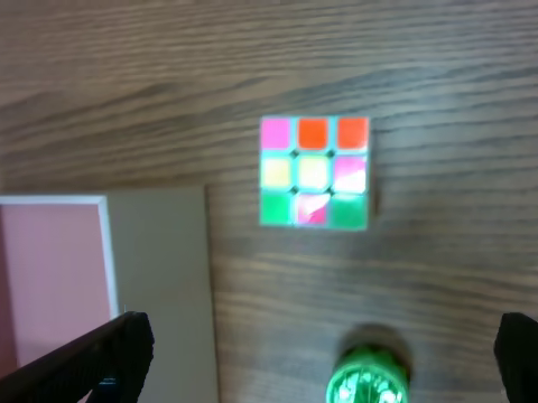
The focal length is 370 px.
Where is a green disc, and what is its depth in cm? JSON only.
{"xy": [367, 383], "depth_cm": 21.7}
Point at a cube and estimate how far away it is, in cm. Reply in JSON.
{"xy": [315, 171], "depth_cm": 17.9}
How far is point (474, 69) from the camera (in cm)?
20.9
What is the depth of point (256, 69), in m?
0.238
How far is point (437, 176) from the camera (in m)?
0.219
